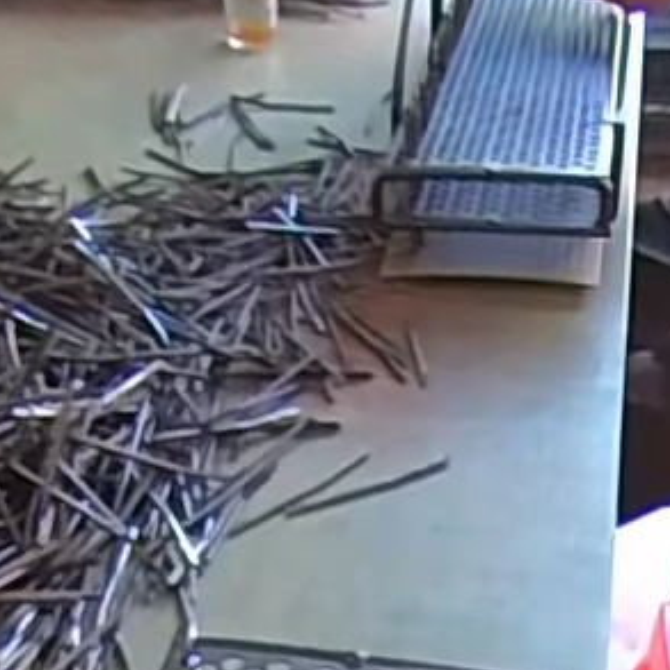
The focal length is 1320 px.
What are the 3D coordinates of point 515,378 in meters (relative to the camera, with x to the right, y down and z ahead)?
(0.108, 0.026, 0.787)

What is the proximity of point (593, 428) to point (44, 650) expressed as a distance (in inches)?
13.02

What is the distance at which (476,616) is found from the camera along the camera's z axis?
0.61 metres

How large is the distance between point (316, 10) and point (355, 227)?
535 millimetres

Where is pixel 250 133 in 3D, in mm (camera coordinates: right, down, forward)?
(-73, -174, 1156)

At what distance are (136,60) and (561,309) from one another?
60.4 centimetres

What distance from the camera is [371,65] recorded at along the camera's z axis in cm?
140.3

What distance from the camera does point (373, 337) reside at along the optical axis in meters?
0.84

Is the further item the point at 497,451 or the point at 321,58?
the point at 321,58

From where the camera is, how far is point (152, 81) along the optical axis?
1279 millimetres

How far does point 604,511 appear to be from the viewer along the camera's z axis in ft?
2.24

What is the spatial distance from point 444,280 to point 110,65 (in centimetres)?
54.6

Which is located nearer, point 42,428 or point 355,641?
point 355,641

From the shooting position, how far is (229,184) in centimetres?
104.7

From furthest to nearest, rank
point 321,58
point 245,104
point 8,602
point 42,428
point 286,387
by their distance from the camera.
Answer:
1. point 321,58
2. point 245,104
3. point 286,387
4. point 42,428
5. point 8,602

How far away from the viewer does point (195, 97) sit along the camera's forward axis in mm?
1226

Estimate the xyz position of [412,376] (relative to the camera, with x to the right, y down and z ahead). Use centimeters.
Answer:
(4.7, 2.5, 79.0)

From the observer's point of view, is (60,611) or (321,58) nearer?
(60,611)

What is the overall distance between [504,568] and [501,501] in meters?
0.05

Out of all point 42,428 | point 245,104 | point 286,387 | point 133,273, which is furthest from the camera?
point 245,104

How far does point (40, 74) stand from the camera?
4.170 feet

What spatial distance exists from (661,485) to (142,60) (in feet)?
2.22

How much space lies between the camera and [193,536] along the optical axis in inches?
26.22
